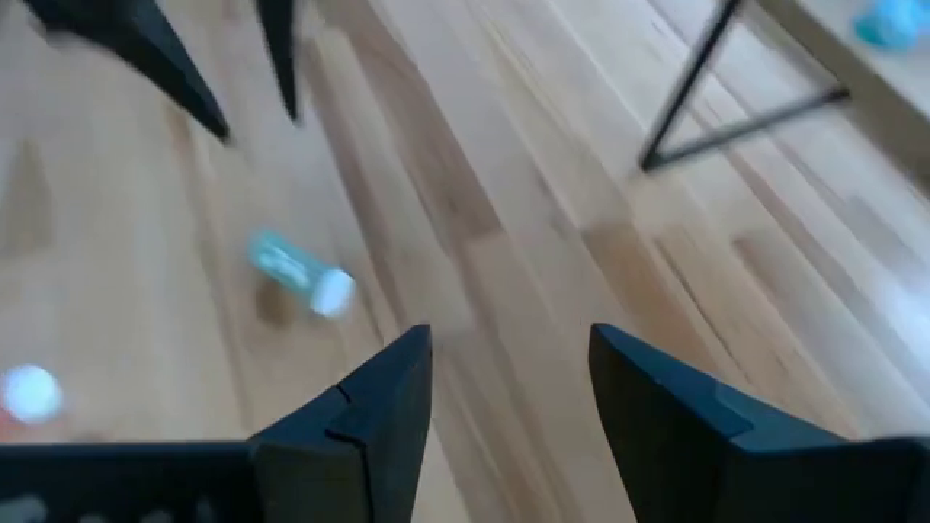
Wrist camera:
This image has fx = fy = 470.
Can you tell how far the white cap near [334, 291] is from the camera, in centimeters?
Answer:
27.5
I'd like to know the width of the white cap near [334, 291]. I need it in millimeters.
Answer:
22
